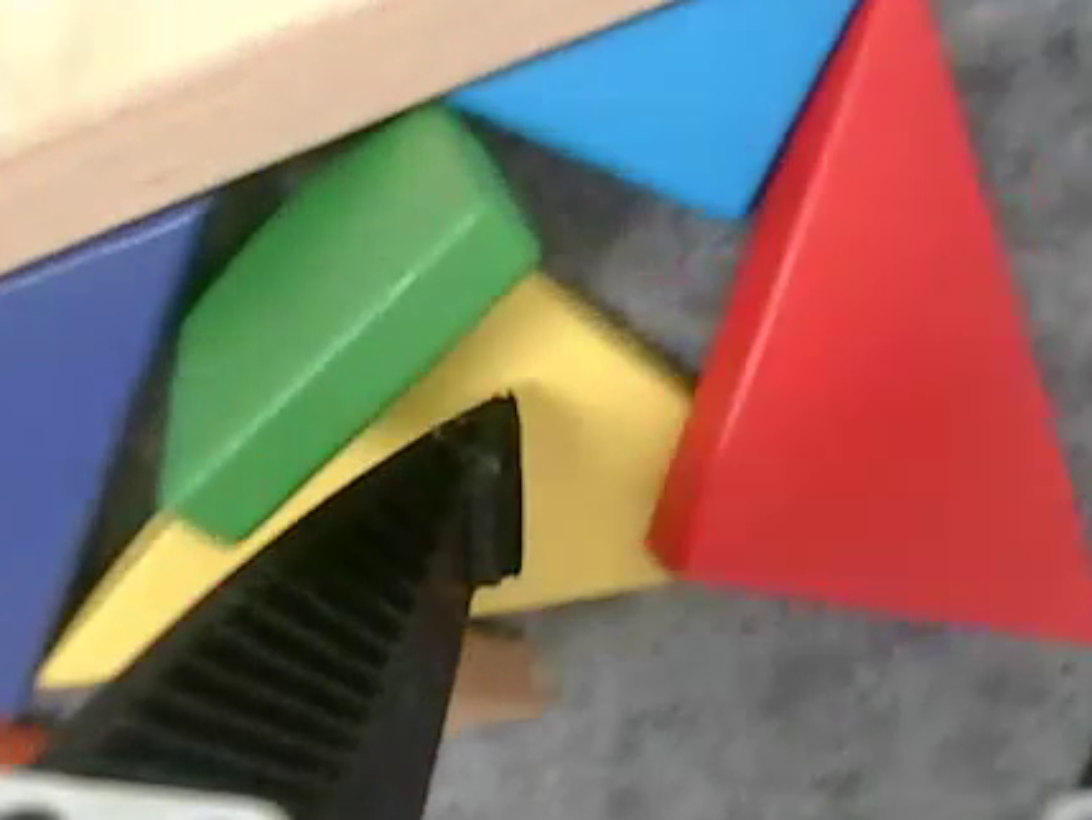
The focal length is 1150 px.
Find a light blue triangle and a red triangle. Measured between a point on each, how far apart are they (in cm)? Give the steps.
Light blue triangle: pixel (691, 95), depth ≈ 11.8 cm
Red triangle: pixel (876, 334), depth ≈ 12.2 cm
Difference in the image plane ≈ 3.2 cm
Depth difference = 12.2 - 11.8 = 0.4 cm
Straight-line distance = sqrt(difference in the image plane^2 + depth difference^2) = sqrt(3.2^2 + 0.4^2) = 3.2 cm
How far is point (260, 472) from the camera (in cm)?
9.5
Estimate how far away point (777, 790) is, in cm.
16.7
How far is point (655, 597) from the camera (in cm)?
15.0
